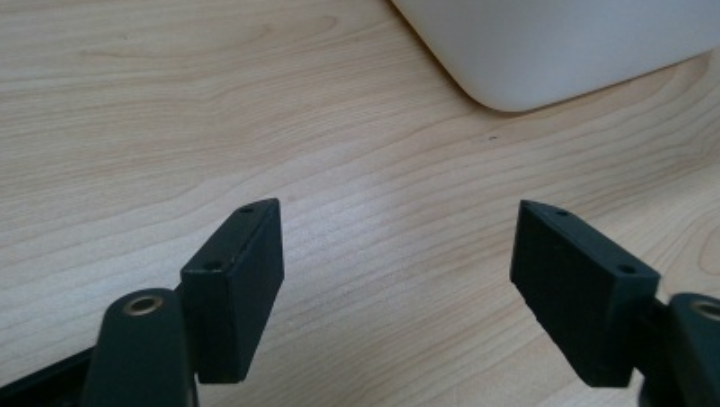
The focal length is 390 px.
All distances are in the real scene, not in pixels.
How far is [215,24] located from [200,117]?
7.0 cm

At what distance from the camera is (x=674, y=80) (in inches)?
10.91

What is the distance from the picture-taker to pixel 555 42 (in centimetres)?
17.5

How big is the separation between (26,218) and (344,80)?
15.9cm

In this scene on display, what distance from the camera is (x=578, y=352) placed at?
0.249 ft

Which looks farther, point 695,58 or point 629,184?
point 695,58

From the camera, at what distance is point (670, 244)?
0.666 feet

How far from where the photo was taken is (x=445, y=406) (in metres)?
0.146

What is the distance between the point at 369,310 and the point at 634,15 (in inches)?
7.05

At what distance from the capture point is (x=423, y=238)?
0.179 meters

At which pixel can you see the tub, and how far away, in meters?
[555, 44], 0.177 meters

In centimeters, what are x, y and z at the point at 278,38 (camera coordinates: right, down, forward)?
(-4.8, -9.6, 22.7)

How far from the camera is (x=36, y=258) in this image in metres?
0.146

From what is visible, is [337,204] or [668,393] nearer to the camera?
[668,393]

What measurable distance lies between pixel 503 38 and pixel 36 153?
21.5 centimetres

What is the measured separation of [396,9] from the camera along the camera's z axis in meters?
0.260

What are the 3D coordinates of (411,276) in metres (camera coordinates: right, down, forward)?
(0.022, 0.032, 0.169)

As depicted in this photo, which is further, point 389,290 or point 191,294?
point 389,290
